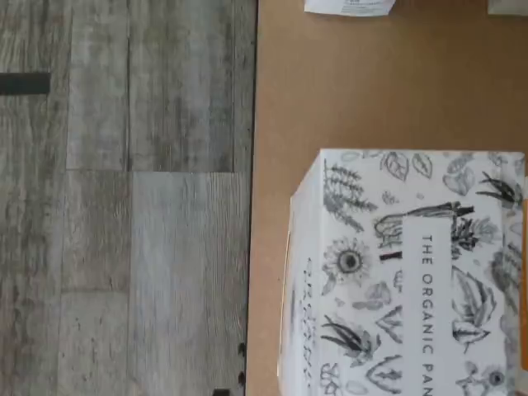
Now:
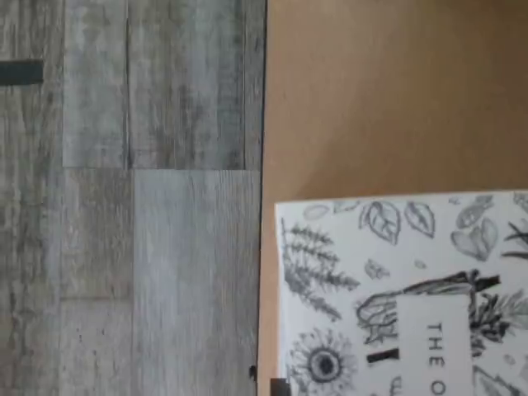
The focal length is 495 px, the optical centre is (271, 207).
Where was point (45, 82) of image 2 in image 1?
[52, 92]
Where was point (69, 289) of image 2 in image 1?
[70, 282]
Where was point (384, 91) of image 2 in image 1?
[357, 101]
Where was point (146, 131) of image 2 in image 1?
[144, 137]
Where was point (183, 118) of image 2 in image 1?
[178, 126]
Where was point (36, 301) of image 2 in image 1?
[38, 292]
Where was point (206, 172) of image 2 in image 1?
[199, 174]
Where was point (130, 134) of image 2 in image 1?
[130, 139]
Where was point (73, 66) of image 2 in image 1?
[78, 78]
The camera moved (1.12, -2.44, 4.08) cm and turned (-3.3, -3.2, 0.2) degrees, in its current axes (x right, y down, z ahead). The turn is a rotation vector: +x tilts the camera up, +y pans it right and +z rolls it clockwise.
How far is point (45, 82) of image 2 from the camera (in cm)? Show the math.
Same point in image 1: (52, 92)
Lens distortion: small
With the camera's turn undone = (52, 92) rotated by (3.3, 3.2, -0.2) degrees = (81, 65)
Parallax in x = 81 − 45 = 36 px
Pixels from centre = 81 − 271 = -190 px
Depth = (focal length × move right − pixels from centre × move ahead) / parallax = (495 × 1.12 − (-190) × 4.08) / 36 = (554.4 − (-775.2)) / 36 = 1329.6 / 36 = 36.9 cm
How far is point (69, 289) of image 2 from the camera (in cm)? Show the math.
Same point in image 1: (70, 282)
Lens distortion: small
With the camera's turn undone = (70, 282) rotated by (3.3, 3.2, -0.2) degrees = (103, 252)
Parallax in y = 252 − 289 = -37 px
Pixels from centre = 252 − 207 = 45 px
Depth = (focal length × move down − pixels from centre × move ahead) / parallax = (495 × (-2.44) − 45 × 4.08) / (-37) = (-1207.8 − 183.6) / (-37) = -1391.4 / (-37) = 37.6 cm
